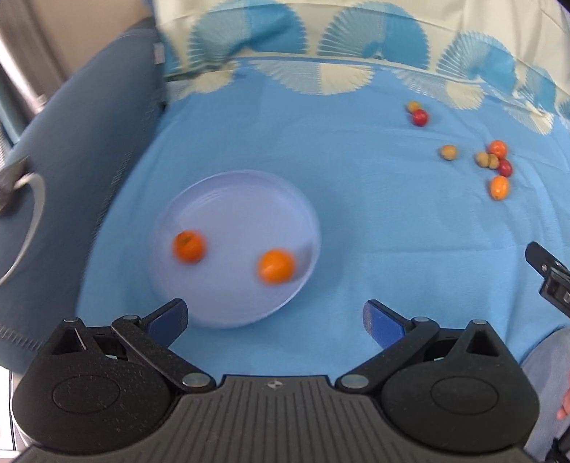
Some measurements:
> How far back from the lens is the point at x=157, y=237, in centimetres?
29.5cm
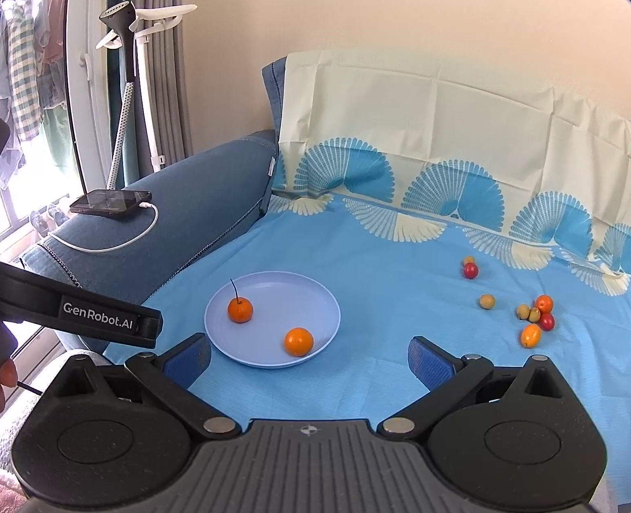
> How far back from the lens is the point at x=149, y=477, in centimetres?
3.6cm
